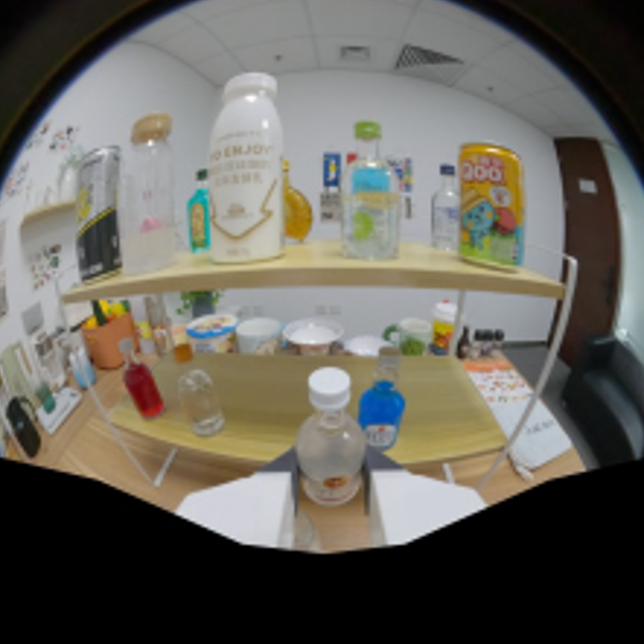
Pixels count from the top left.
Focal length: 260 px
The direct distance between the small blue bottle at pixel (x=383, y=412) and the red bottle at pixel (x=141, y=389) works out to 25 centimeters.
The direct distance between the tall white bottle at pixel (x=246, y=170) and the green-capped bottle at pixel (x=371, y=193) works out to 8 centimeters.
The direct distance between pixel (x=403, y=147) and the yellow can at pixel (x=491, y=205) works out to 199 centimeters.
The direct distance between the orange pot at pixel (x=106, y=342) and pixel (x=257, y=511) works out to 78 centimeters.
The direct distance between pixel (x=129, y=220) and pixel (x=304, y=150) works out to 193 centimeters.
